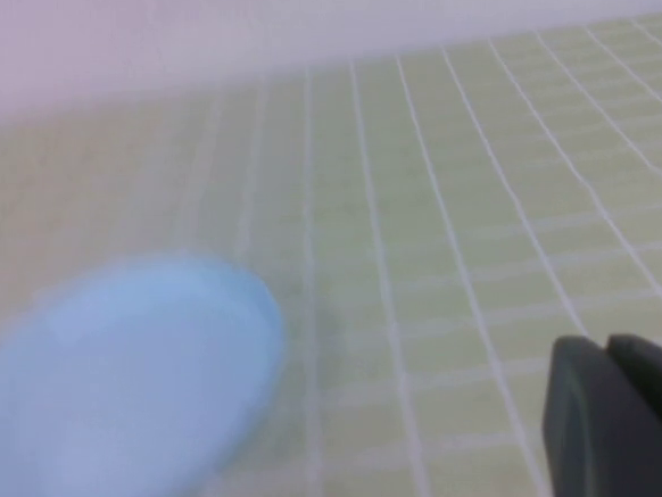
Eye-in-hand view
Report the depth value at the blue plate @ [116, 394].
Answer:
In this image, the depth of the blue plate @ [116, 394] is roughly 394 mm.
How far away does point [557, 316] sit from the point where this was shot?
Answer:
Seen from the camera, point [557, 316] lies at a depth of 389 mm.
Is point [346, 15] or point [100, 270] the nearer one?
Answer:
Point [346, 15] and point [100, 270] differ in depth, and the closer of them is point [100, 270].
Estimate depth: point [195, 457].
Answer:
From the viewpoint of this photo, point [195, 457] is 331 mm away.
Tell me how far into the scene point [380, 195] sits, measured from the camera.
Answer:
Point [380, 195] lies at roughly 529 mm from the camera.
Depth of point [304, 271] from the viewer?
Answer:
Seen from the camera, point [304, 271] lies at a depth of 463 mm.
